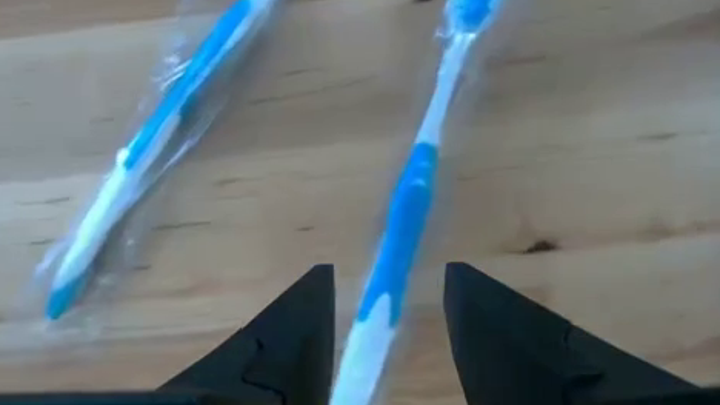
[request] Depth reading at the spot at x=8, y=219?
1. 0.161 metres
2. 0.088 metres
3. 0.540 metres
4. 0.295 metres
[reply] 1
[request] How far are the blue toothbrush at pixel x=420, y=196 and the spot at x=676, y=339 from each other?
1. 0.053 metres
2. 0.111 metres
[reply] 2
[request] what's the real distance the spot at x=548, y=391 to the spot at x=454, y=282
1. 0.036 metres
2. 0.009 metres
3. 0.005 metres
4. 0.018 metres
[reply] 1
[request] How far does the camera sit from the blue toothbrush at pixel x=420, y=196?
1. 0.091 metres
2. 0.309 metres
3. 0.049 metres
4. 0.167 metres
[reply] 4
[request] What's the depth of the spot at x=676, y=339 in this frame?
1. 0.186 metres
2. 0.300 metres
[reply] 1
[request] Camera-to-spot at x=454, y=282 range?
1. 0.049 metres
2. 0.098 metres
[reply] 2
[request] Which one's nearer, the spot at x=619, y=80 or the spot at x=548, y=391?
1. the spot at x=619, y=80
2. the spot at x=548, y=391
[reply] 2
